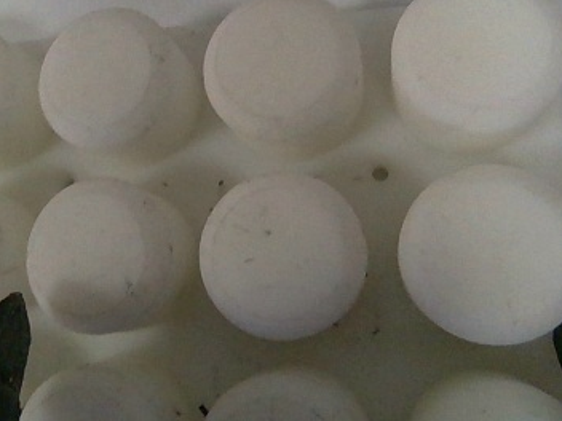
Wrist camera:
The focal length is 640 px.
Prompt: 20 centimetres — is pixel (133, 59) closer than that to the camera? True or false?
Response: true

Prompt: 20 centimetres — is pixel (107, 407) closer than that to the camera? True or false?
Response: true

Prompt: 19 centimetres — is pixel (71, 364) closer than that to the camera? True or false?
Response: true

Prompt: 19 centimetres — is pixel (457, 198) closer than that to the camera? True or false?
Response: true

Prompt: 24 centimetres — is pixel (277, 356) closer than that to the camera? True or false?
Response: true

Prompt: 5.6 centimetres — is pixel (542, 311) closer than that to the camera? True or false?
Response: false

